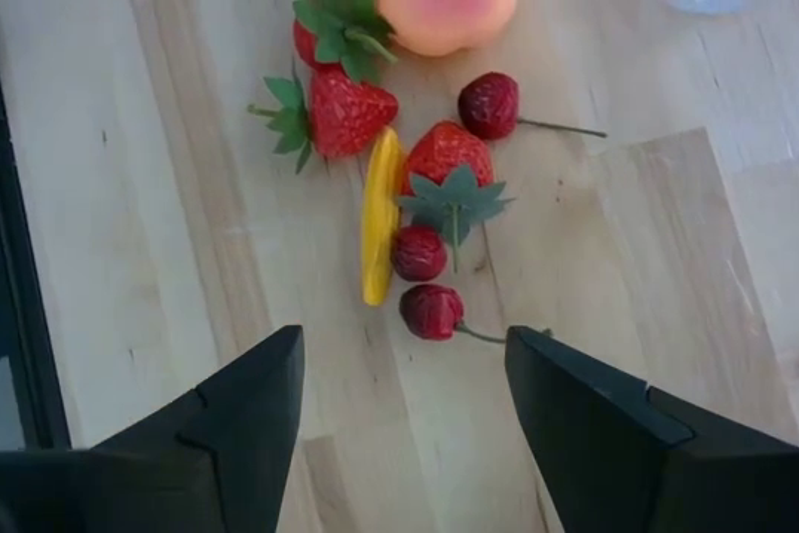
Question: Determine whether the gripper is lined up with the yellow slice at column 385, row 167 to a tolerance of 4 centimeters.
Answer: Yes.

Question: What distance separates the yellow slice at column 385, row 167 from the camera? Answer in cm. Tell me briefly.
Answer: Depth: 17.9 centimeters.

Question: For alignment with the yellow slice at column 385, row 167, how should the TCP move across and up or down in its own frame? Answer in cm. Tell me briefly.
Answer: The gripper should go 0.6 centimeters left and 2.6 centimeters up.

